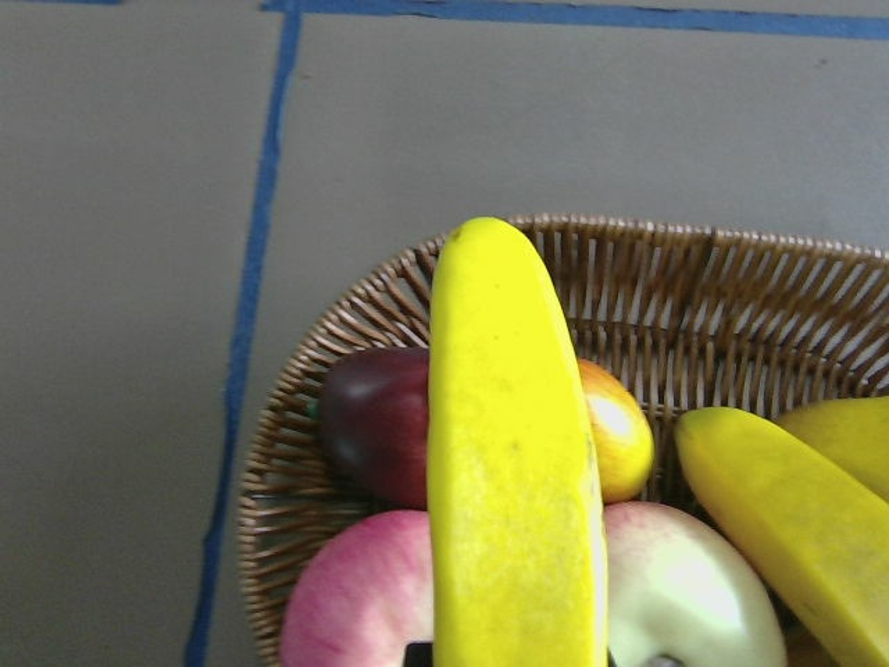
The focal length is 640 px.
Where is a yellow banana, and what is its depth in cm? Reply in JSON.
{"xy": [520, 556], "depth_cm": 11.9}
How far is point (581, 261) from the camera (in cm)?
24.6
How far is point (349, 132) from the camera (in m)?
0.30
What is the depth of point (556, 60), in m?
0.29
